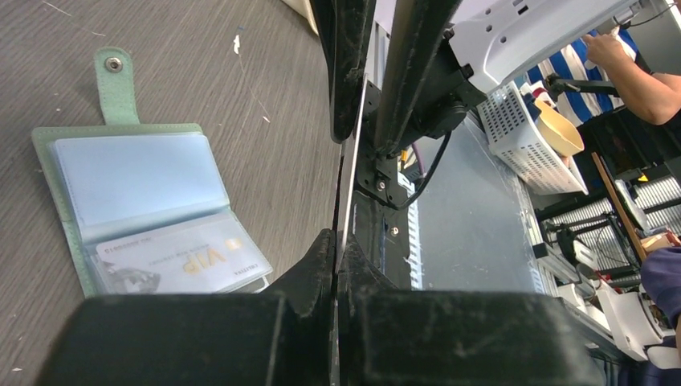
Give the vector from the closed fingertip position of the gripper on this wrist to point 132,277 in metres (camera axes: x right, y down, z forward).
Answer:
(-0.110, 0.026, 0.037)

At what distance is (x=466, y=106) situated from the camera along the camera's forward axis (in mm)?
360

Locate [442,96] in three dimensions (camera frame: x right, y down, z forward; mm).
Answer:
(105, -102, 355)

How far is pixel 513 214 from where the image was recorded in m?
0.716

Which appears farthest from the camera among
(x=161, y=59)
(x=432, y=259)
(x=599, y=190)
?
(x=599, y=190)

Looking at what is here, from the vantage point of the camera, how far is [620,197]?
2.536 m

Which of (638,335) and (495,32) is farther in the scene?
(638,335)

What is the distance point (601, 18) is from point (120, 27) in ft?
1.318

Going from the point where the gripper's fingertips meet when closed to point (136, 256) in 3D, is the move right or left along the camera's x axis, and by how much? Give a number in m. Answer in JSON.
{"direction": "left", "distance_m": 0.112}

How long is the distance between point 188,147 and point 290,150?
0.375 ft

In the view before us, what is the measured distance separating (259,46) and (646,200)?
4.021 metres

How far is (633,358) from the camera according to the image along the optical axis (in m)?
0.744

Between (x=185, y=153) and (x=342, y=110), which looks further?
(x=185, y=153)

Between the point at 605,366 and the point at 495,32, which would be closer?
the point at 495,32

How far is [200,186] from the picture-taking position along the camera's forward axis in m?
0.244

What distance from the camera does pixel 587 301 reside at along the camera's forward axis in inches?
29.97

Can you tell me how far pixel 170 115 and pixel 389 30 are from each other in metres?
0.521

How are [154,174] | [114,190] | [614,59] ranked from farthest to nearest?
[614,59] → [154,174] → [114,190]

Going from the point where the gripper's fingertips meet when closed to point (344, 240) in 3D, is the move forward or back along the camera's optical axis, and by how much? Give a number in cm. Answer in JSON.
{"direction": "back", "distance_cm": 2.5}

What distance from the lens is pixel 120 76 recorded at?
231mm

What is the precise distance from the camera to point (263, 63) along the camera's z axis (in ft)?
1.228

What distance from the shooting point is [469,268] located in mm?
491

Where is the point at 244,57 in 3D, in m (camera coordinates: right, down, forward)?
(-0.099, -0.142, 0.357)

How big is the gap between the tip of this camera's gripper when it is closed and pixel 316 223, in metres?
0.180

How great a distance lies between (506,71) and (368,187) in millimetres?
180

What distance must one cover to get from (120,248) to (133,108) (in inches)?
4.31

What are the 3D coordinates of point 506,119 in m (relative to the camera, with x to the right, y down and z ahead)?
(0.360, -0.165, 0.749)
